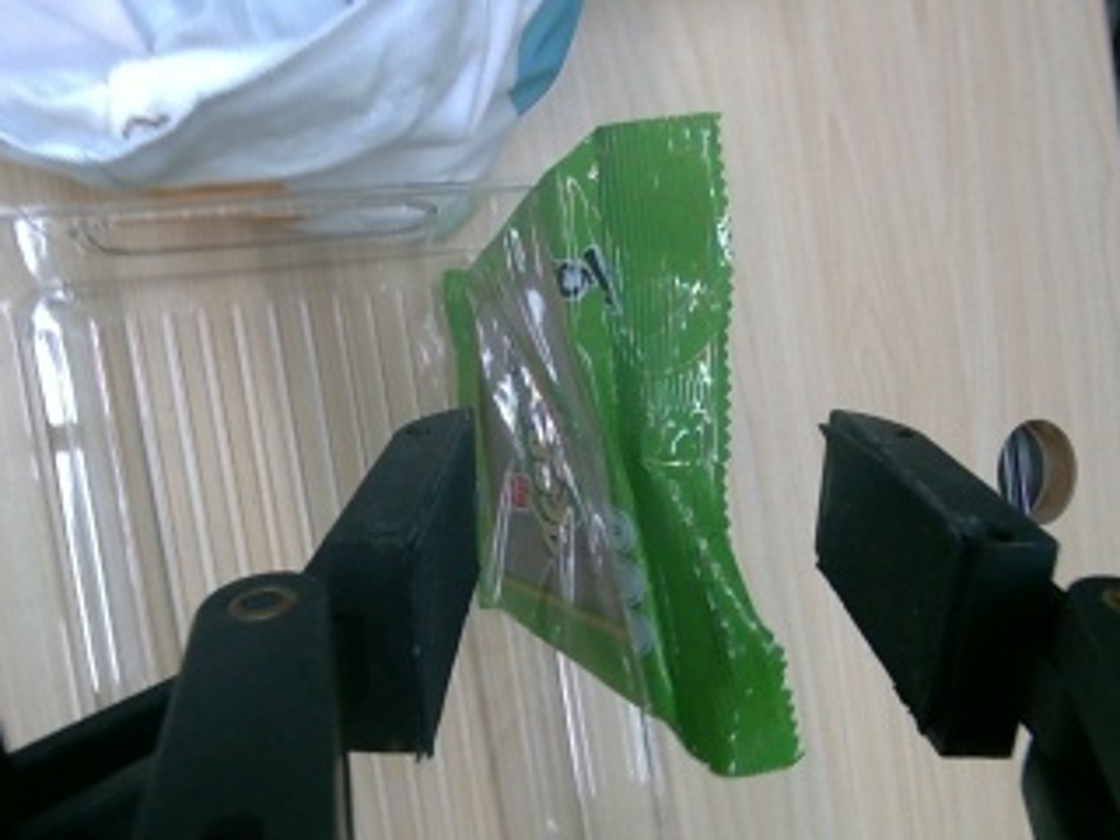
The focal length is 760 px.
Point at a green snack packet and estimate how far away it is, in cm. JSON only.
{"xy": [586, 306], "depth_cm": 13.6}
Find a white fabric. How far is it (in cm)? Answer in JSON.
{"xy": [124, 92], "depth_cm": 15.1}
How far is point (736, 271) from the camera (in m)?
0.302
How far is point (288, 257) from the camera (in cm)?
24.9
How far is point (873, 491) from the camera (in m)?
0.090
